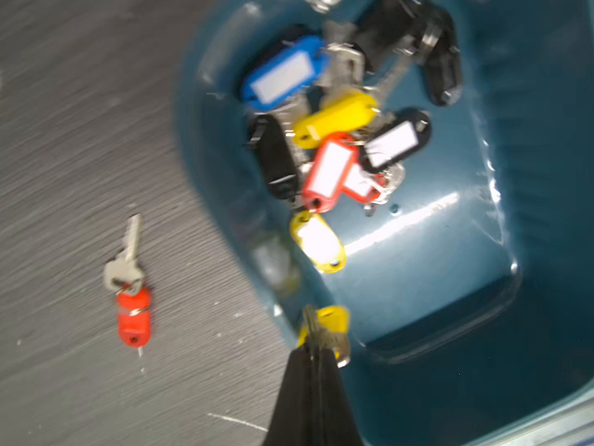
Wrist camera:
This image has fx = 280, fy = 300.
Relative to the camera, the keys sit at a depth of 0.150 metres.
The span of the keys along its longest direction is 0.047 metres.
